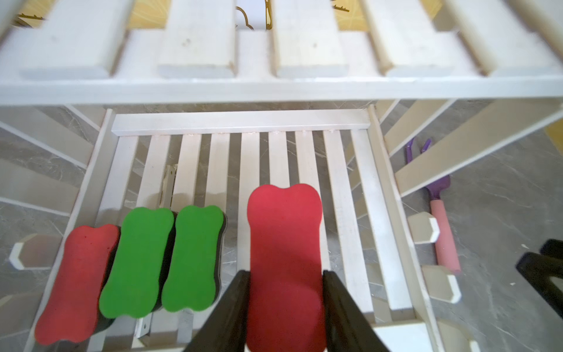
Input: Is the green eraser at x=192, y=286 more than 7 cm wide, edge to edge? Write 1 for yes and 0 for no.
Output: 0
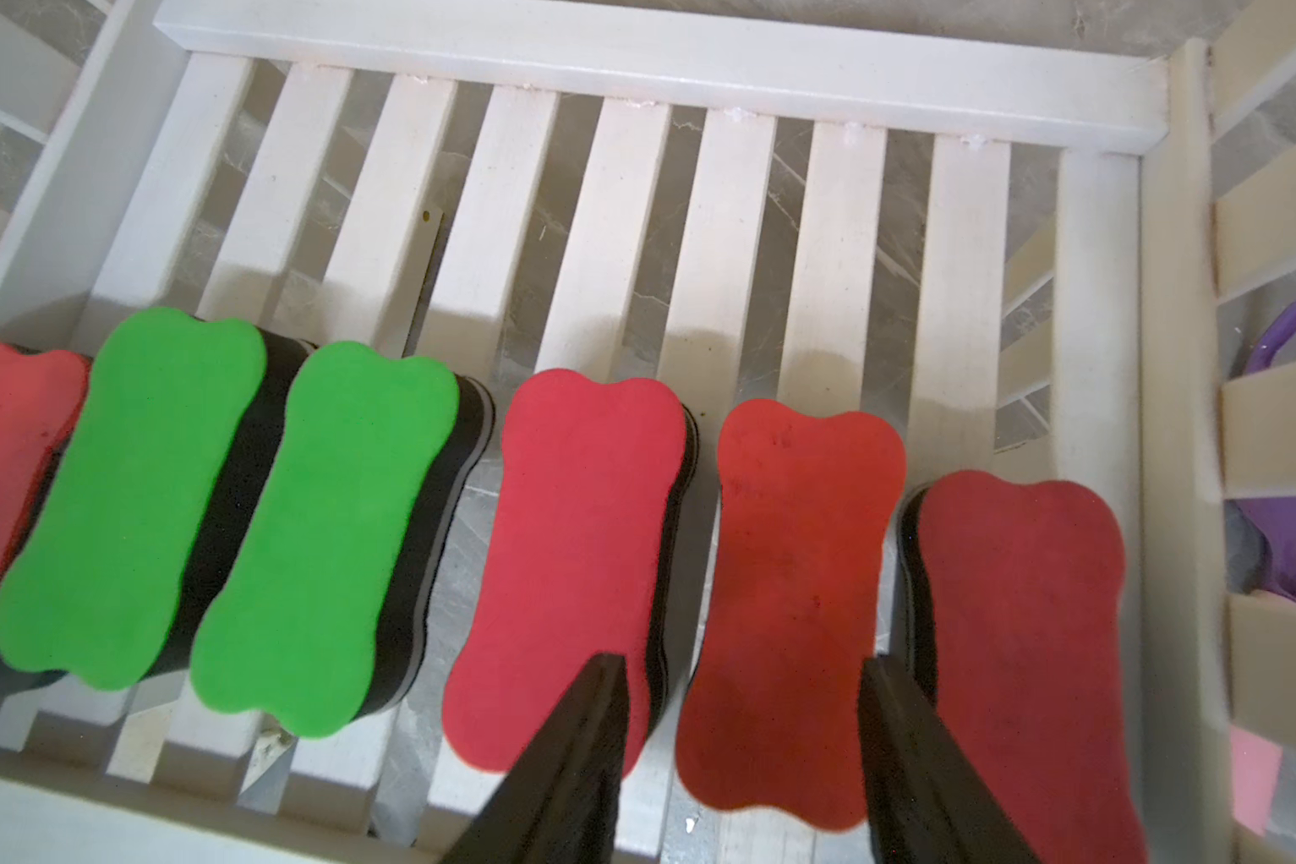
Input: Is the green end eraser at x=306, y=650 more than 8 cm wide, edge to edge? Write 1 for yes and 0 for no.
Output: 0
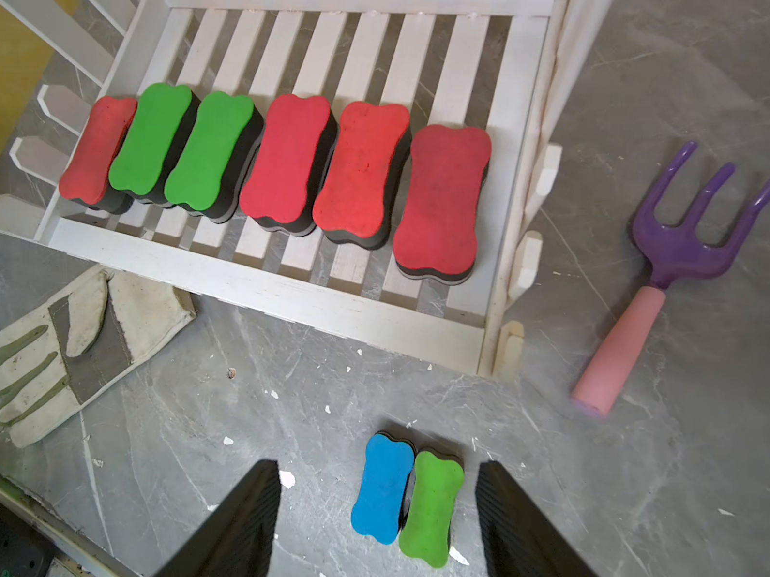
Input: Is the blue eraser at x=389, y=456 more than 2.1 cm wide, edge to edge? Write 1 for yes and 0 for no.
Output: 1
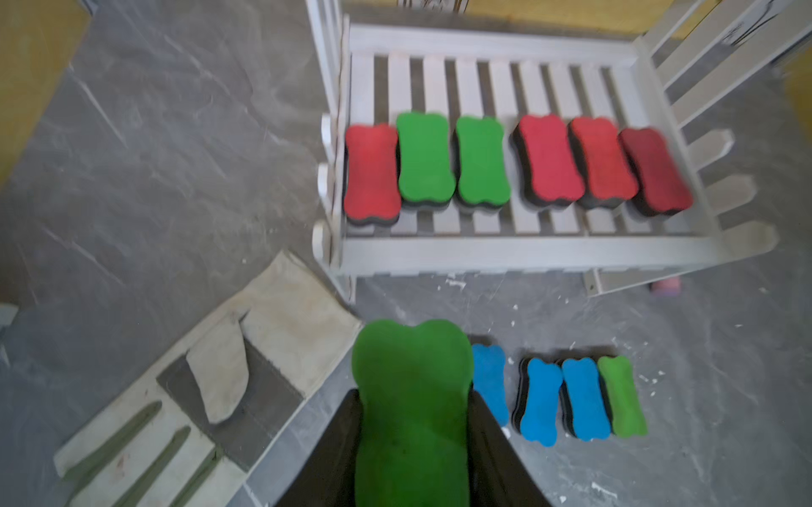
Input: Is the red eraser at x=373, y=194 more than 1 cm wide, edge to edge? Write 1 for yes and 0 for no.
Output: 1
